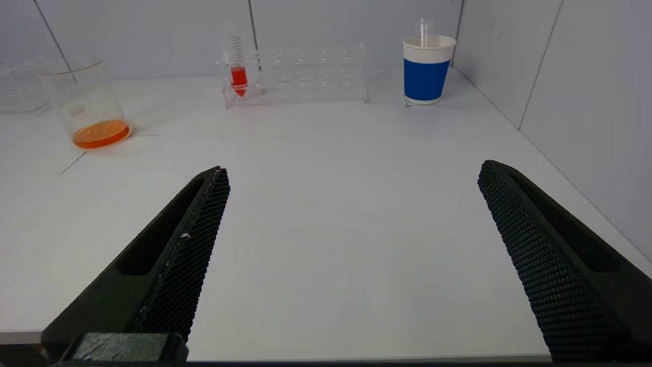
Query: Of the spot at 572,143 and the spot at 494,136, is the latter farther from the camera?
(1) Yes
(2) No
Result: (1)
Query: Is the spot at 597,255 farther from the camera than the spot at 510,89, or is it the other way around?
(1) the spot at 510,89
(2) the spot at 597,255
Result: (1)
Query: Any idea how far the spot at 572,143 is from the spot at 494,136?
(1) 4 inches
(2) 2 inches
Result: (1)
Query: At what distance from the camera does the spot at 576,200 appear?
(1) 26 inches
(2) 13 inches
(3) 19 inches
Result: (2)
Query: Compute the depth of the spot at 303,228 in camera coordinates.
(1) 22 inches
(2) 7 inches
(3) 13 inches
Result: (3)
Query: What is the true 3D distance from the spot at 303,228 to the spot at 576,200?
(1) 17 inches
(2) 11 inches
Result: (2)
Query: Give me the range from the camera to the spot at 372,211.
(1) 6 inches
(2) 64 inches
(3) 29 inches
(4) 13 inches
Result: (4)
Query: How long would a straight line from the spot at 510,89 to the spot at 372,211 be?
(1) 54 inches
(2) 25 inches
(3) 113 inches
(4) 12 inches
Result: (4)
